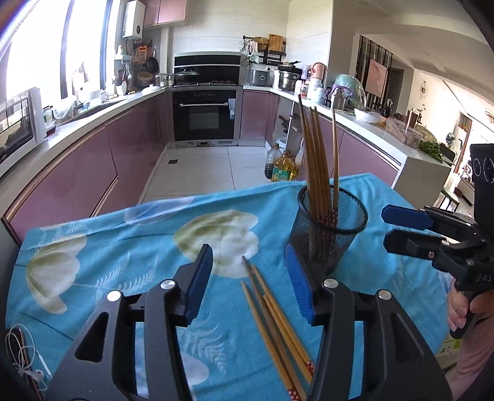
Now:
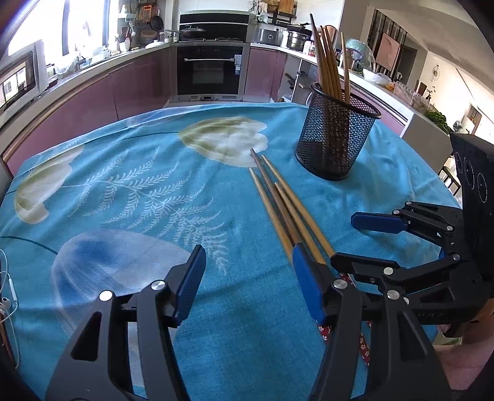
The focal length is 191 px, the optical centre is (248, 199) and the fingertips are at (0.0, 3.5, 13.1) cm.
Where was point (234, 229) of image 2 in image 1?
[230, 339]
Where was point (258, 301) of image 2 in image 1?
[250, 390]
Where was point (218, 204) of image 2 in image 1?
[216, 319]
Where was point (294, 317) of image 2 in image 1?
[277, 398]
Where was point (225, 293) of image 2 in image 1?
[226, 386]
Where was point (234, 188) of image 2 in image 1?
[228, 302]
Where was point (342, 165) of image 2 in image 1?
[328, 266]
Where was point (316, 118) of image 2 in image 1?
[304, 221]
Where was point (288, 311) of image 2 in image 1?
[272, 395]
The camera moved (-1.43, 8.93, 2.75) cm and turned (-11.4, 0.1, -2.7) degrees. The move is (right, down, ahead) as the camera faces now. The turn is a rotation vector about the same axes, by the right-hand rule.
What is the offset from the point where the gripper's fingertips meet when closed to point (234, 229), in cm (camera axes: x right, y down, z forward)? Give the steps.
Match in image 1: (230, 339)
Lens distortion: too large to triangulate
Estimated depth: about 16.0 cm
Right of the camera = (x - centre x) * depth / focal length = (234 - 248) * 16.0 / 191 = -1.2 cm
Down from the camera = (y - centre y) * depth / focal length = (229 - 199) * 16.0 / 191 = 2.5 cm
From the fingertips = (right, down, depth) - fingertips = (-1.2, 2.5, 16.0) - (0.0, 3.5, 13.1) = (-1.2, -1.0, 2.9) cm
Between the fingers? no
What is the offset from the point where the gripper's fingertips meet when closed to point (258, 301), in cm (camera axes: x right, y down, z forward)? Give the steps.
Match in image 1: (250, 390)
Lens distortion: too large to triangulate
Estimated depth: about 12.2 cm
Right of the camera: about 0.7 cm
Down from the camera: about 7.3 cm
From the fingertips = (right, down, depth) - fingertips = (0.7, 7.3, 12.2) - (0.0, 3.5, 13.1) = (0.7, 3.8, -0.9) cm
Between the fingers? no
